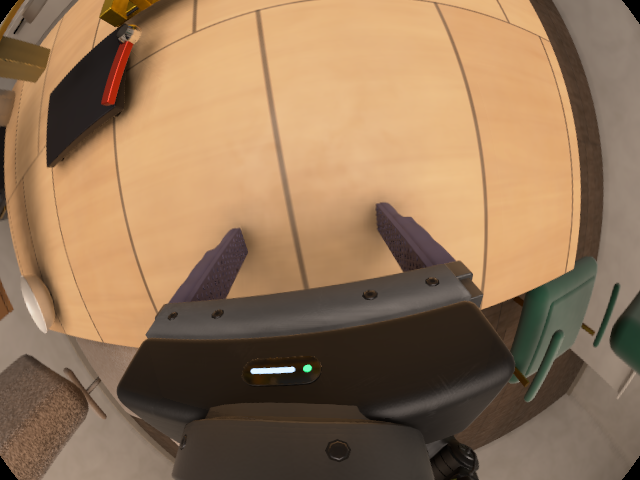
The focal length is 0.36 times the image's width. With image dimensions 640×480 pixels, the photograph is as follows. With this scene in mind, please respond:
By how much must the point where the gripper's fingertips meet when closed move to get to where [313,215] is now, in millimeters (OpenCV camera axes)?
(4, -11, 0)

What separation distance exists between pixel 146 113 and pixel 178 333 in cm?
22.2

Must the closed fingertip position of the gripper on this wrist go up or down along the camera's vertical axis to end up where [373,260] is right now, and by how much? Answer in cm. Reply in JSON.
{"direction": "down", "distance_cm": 2.6}

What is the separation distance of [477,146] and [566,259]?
0.23 m

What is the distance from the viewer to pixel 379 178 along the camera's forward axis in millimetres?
177

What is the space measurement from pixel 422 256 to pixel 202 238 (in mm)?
178

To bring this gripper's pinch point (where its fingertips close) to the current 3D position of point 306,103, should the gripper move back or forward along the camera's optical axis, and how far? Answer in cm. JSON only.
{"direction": "back", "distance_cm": 2.2}

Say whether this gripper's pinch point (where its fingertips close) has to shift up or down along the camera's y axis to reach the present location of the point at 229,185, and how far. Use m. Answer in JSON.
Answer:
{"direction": "up", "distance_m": 0.036}

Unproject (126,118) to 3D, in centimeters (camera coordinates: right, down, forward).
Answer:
(-20.3, -12.7, 16.0)

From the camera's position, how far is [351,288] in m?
0.07

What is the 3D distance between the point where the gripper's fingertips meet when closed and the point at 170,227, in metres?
0.13

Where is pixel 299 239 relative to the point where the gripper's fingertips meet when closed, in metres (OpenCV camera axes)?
(-0.008, 0.009, 0.005)

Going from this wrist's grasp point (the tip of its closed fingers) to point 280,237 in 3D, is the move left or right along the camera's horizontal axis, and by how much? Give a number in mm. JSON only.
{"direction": "left", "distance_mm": 24}

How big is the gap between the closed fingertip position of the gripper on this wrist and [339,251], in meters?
0.03

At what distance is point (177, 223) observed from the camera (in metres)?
0.19

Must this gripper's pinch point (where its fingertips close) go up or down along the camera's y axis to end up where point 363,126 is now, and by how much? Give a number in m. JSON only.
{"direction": "up", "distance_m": 0.081}

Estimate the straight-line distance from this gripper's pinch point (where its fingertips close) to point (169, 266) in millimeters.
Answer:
147

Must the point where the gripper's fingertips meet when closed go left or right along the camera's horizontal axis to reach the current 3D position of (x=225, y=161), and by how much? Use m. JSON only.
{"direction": "left", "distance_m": 0.069}

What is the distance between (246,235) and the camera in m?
0.19

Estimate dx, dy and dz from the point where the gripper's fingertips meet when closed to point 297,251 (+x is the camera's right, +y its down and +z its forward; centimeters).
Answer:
(-1.0, 1.9, 0.7)
